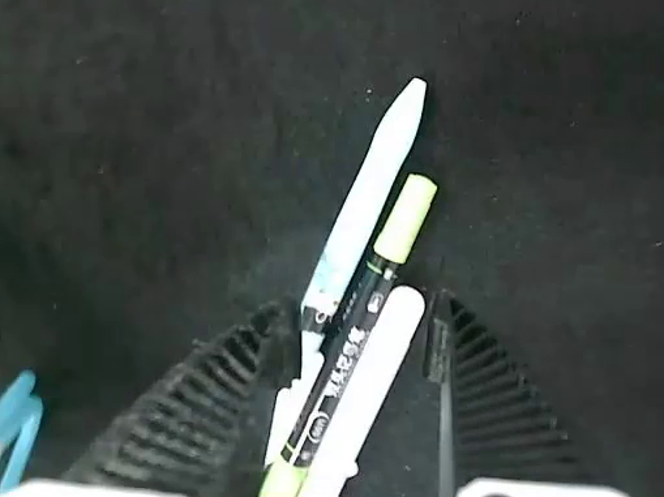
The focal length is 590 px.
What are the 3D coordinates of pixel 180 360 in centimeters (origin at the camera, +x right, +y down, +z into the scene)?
(-5.3, 3.9, 20.9)

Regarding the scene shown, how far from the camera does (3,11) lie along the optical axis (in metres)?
0.19

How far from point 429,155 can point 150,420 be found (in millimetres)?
122

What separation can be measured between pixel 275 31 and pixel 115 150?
2.60 inches

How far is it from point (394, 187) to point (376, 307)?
0.128 ft

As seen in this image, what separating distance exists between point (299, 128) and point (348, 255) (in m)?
0.04

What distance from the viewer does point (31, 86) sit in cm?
19.7

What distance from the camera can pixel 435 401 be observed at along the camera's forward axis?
0.657ft

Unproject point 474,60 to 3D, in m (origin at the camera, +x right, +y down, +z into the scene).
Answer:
(0.043, -0.057, 0.178)

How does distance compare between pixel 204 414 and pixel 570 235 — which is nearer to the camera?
pixel 204 414

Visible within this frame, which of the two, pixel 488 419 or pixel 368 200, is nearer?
pixel 488 419

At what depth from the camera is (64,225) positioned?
204mm

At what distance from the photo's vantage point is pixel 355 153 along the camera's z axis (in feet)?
0.62

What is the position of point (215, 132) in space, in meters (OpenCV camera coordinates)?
(-0.038, -0.038, 0.192)

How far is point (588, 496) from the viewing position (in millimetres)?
78

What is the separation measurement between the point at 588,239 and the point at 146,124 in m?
0.15

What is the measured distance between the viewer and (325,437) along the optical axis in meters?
0.20

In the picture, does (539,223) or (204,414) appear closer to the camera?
(204,414)

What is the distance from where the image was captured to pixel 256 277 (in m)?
0.20

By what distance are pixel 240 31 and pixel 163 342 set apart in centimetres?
10.7

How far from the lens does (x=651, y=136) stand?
176 mm
